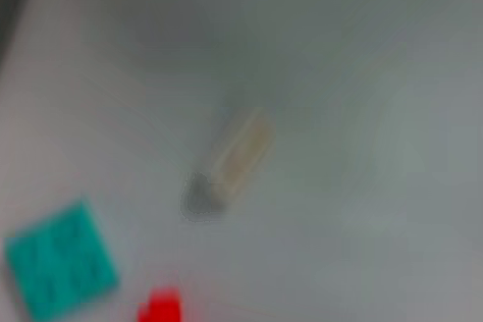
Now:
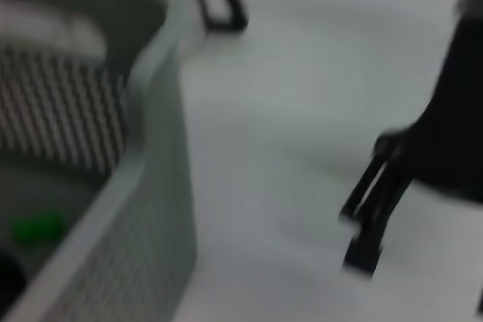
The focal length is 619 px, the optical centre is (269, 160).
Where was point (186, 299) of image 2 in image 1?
out of view
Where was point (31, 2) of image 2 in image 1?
out of view
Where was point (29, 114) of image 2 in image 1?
out of view
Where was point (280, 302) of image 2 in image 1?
out of view
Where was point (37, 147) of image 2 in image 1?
out of view
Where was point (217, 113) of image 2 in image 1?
out of view
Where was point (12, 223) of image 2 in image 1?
out of view
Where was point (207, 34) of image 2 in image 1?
out of view
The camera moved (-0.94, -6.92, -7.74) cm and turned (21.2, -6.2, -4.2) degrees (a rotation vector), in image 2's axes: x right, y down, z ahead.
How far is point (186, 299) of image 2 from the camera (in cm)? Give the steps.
Same point in image 1: out of view, so can't triangulate
Depth ≈ 38.2 cm
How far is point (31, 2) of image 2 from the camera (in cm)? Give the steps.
Same point in image 1: out of view, so can't triangulate
Depth ≈ 33.6 cm
